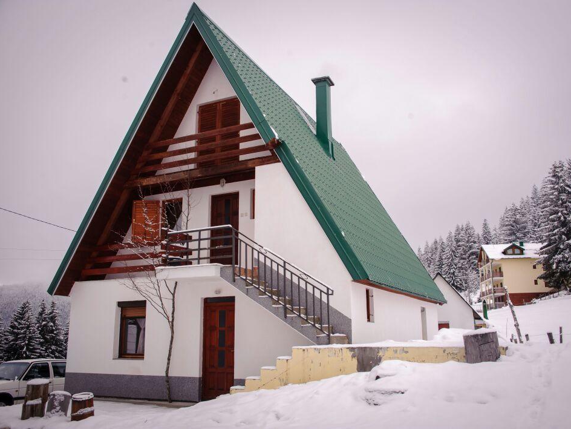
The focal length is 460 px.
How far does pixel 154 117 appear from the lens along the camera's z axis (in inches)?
540

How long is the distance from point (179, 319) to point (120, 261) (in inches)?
129

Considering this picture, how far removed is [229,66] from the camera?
1211 centimetres

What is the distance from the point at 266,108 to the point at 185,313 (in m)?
5.96

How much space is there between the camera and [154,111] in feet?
44.6

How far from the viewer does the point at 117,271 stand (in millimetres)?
13632

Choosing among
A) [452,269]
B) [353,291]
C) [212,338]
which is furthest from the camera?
[452,269]

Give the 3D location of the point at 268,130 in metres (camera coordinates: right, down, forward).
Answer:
(-0.41, -2.06, 11.30)

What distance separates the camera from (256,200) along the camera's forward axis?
1188 centimetres

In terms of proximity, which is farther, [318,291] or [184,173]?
[184,173]

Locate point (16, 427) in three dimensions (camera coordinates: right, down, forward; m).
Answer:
(-4.23, 3.35, 7.35)

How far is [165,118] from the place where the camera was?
13848 mm

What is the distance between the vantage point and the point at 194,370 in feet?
39.4

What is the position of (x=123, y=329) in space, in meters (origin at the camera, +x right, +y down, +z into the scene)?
(-4.80, 3.40, 13.75)

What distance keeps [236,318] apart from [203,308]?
46.1 inches

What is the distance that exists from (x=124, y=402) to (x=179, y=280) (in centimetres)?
376

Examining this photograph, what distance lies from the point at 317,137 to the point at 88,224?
8.25 meters

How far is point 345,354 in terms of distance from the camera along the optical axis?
7.83 meters

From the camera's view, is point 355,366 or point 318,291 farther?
point 318,291

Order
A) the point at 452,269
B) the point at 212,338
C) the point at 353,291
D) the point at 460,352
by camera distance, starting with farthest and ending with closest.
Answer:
the point at 452,269, the point at 212,338, the point at 353,291, the point at 460,352

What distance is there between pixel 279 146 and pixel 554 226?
144 ft

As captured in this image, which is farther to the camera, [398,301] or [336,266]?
[398,301]

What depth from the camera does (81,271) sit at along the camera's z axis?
1432cm
